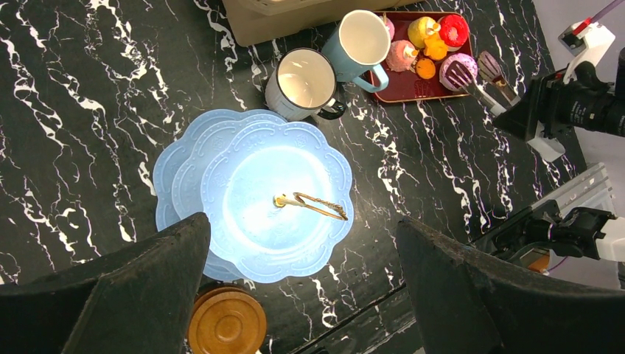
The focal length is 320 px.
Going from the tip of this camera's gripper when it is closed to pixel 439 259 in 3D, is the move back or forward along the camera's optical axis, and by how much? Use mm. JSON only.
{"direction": "back", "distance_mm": 50}

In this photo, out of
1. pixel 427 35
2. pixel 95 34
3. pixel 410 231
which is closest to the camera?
pixel 410 231

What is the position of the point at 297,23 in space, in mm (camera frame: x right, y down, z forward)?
(-14, -242, 489)

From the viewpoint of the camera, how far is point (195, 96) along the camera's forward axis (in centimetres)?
48.9

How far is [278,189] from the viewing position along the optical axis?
1.023 ft

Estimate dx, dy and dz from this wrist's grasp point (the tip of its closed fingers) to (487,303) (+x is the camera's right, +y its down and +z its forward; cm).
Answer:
(4.5, 1.1, -7.6)

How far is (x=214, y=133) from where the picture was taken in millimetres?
338

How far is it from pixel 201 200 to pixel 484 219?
1.965 ft

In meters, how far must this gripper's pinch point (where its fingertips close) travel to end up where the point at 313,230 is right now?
0.18

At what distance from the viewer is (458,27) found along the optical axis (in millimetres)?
611

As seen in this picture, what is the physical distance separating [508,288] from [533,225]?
0.73 metres

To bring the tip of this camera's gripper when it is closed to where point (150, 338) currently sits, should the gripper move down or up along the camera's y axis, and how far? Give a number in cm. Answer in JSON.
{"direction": "down", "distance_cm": 2.9}

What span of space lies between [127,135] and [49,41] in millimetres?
158

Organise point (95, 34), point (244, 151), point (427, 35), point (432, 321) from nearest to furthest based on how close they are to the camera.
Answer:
point (432, 321), point (244, 151), point (95, 34), point (427, 35)

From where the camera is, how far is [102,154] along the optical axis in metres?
0.45

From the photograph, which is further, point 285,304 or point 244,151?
point 285,304

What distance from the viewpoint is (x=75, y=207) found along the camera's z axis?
433mm

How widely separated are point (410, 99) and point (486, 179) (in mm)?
244

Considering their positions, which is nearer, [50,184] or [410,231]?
[410,231]

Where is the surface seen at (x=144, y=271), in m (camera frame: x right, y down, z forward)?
(-0.046, 0.025, 0.089)

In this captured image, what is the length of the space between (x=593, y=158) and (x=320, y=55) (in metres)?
0.77

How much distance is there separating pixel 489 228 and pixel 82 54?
0.78 m

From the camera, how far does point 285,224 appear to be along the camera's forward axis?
1.034 feet

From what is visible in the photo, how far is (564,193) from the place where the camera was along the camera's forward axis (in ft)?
2.41

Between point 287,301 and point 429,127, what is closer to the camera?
point 287,301

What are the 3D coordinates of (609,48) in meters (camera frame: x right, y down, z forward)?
(0.639, -0.277, 0.665)

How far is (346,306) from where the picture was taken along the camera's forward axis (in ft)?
1.81
